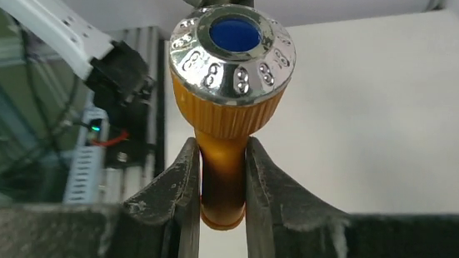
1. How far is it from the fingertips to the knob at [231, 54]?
About 67 millimetres.
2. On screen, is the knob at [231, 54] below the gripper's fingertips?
No.
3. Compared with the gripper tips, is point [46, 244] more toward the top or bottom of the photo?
Bottom.
